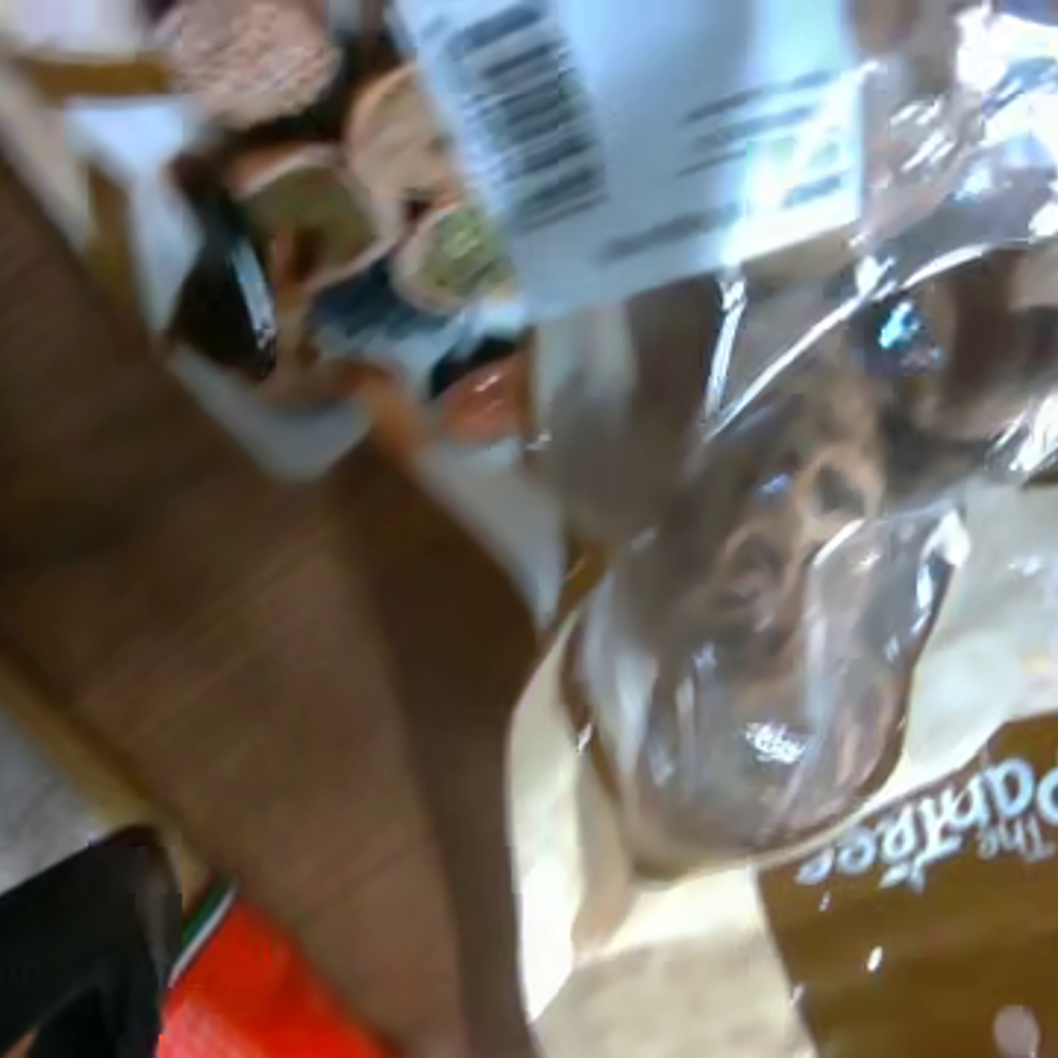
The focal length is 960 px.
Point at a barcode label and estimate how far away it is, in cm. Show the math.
Position in the image: (598, 121)
Edges: (462, 160), (868, 160)
Size in pixels = 868 − 462 = 406 px
Real size ≈ 4.8 cm
Distance from the camera = focal length × real size ÷ size in pixels = 960 × 4.8 ÷ 406 = 11.3 cm
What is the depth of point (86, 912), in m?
0.080
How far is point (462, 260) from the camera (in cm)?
11.9
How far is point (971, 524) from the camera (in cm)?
13.4
